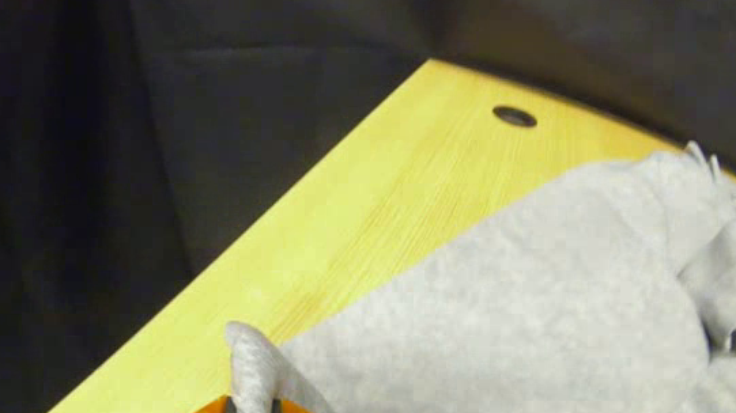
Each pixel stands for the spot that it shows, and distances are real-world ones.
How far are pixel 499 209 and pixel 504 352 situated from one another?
13.4 centimetres

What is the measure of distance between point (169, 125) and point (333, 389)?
588 millimetres

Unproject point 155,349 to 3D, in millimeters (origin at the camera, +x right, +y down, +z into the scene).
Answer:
(-110, 88, 200)

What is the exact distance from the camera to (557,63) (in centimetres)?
52.6

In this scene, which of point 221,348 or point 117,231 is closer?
point 221,348

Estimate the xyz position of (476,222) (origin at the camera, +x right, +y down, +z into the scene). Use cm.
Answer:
(8.4, 1.3, 32.6)

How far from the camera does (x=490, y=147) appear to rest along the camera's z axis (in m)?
0.421

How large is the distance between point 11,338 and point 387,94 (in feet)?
2.138

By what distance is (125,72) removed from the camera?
53.5 centimetres

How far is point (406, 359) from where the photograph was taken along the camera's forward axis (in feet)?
0.700

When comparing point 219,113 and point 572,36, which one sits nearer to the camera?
point 572,36

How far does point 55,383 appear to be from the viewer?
499 mm

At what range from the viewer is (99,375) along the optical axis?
178 mm

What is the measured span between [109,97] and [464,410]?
0.610 meters

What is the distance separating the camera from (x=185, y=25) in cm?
52.0

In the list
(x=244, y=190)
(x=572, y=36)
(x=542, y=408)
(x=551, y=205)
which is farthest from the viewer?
(x=244, y=190)

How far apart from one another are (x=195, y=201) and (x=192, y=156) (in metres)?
0.113

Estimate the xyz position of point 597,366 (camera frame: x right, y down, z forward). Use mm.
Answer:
(141, 100, 214)

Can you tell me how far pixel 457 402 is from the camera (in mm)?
194

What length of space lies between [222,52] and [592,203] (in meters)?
0.509

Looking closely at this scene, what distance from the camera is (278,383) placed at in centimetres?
14.6

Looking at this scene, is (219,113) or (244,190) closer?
(219,113)

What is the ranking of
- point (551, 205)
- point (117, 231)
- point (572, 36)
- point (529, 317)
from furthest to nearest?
point (117, 231), point (572, 36), point (551, 205), point (529, 317)
